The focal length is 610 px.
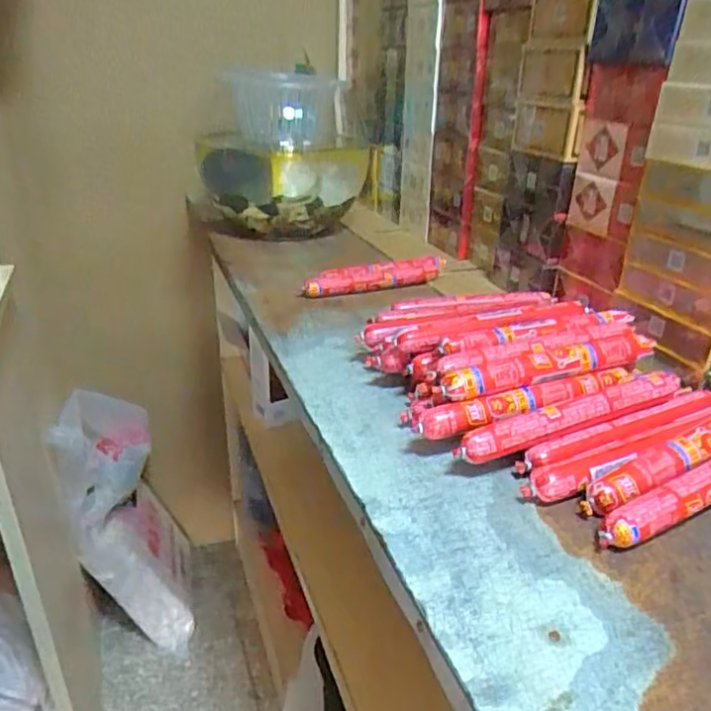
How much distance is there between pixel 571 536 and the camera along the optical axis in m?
0.320

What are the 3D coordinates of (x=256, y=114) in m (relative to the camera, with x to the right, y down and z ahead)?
(-0.139, -0.340, 0.854)

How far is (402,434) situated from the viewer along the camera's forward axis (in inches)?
15.75

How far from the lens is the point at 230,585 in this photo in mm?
1294

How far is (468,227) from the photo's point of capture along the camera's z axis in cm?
76.6

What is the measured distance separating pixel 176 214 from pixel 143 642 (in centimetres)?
82.4

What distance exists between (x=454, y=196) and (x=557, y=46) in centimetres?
24.7

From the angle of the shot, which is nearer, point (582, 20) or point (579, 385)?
point (579, 385)

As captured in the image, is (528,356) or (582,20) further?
(582,20)

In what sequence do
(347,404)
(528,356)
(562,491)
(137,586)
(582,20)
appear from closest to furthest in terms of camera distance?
(562,491), (528,356), (347,404), (582,20), (137,586)

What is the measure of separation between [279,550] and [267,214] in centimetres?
66.6

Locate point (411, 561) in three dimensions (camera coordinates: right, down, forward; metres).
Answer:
(0.028, 0.102, 0.299)

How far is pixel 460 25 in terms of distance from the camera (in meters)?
0.771

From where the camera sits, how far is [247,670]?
1.133m

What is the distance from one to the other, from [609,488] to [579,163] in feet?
1.146

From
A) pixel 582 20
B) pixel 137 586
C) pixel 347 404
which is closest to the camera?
pixel 347 404

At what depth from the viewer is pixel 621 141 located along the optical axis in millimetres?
518

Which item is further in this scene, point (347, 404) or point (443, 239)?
point (443, 239)

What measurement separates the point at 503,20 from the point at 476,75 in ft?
0.204

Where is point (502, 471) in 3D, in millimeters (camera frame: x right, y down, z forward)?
(90, 71, 370)

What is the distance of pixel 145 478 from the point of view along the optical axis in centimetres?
122.0

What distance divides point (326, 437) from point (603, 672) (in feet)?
0.681

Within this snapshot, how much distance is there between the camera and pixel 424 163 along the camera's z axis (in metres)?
0.859
